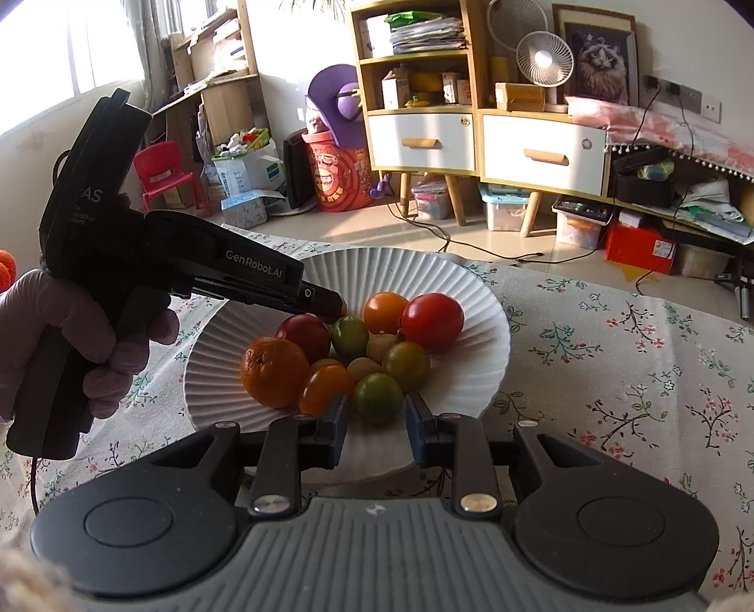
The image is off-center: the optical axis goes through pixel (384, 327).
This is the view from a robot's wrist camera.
Estimate where the big mandarin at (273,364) is relative to the camera in 3D, returning x, y, z in millimeters with axes x right, y down, z forward.
(-54, 24, 181)

